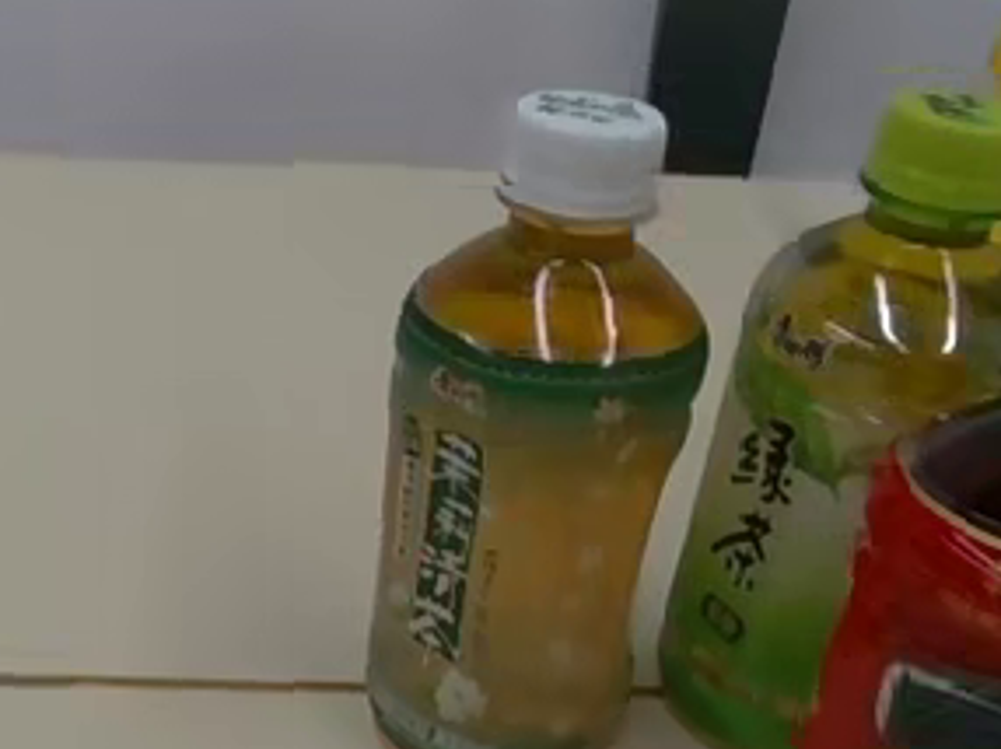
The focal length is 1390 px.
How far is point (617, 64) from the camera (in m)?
0.812
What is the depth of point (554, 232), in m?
0.258
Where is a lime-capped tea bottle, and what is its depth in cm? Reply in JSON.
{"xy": [880, 316], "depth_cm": 27.0}
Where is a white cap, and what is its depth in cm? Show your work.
Pixel: (586, 155)
Edges: (509, 145), (658, 166)
Size in the image = sqrt((658 - 509)**2 + (166 - 145)**2) = 150 px
Real size ~ 2.7 cm
Distance = focal length * real size / size in the image = 1390 * 2.7 / 150 = 25.0 cm
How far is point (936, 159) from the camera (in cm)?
25.8
